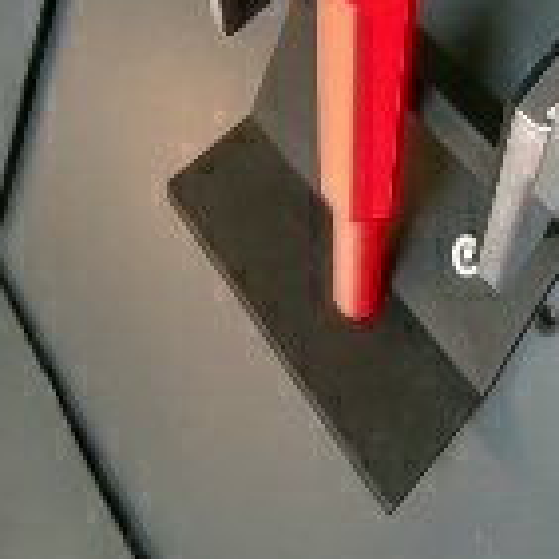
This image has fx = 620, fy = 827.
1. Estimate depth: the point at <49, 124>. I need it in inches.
Roughly 13.8in.
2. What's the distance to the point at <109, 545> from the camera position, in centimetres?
Roughly 32.3cm.
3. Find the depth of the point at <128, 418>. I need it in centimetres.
Roughly 32.5cm.
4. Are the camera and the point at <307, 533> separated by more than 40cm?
No.
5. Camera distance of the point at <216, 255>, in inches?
Roughly 8.6in.
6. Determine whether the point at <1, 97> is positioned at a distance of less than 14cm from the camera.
No.
